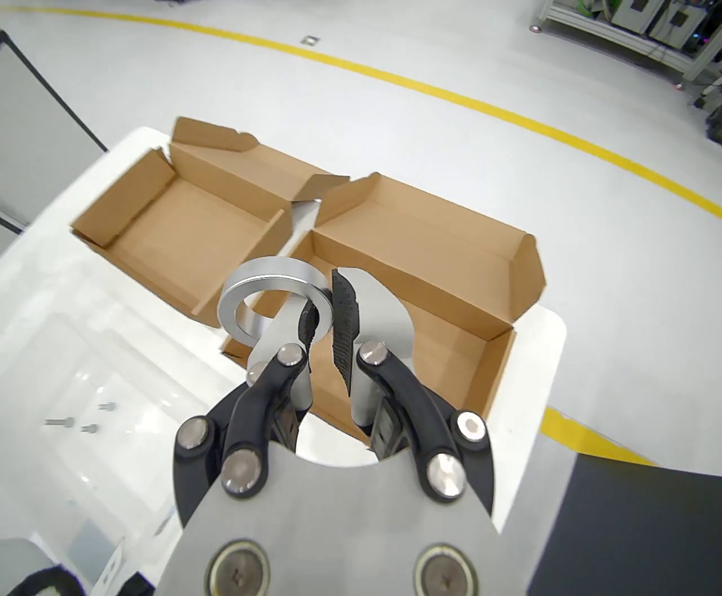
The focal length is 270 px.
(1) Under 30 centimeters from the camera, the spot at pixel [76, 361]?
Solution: No
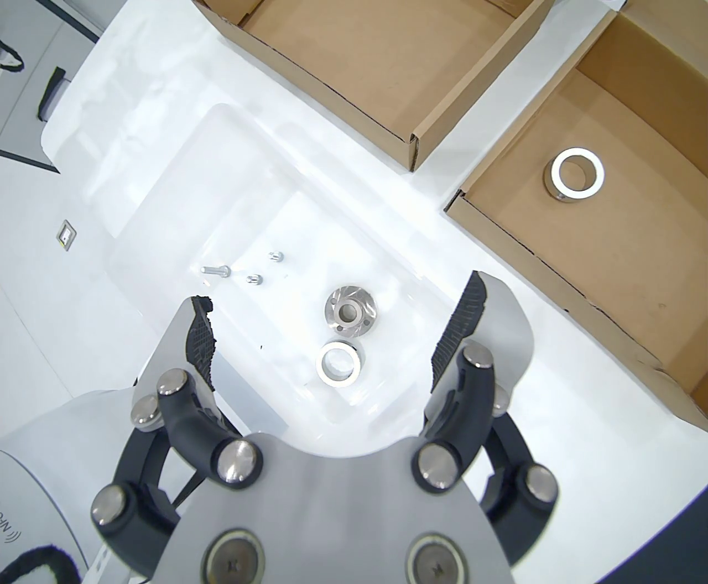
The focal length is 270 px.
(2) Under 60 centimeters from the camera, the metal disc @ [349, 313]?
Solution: Yes
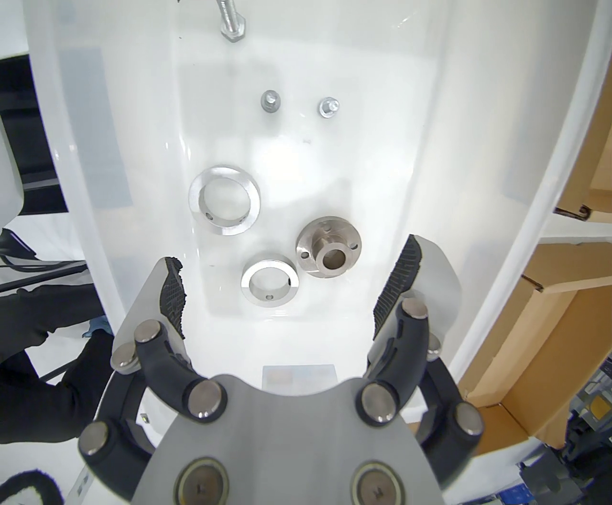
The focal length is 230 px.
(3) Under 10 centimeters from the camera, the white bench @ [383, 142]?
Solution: No
